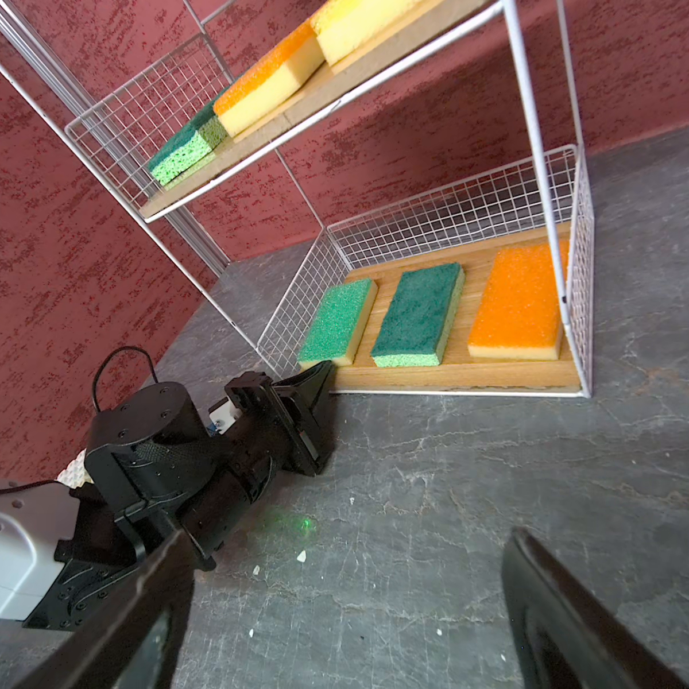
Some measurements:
To put the light green sponge near 339,324 where the orange sponge near 518,324 is, should it go right or left in the photo?
Answer:
right
Is the bottom board near 465,374 to the left or right of the light green sponge near 339,324 in the image?
Answer:
right
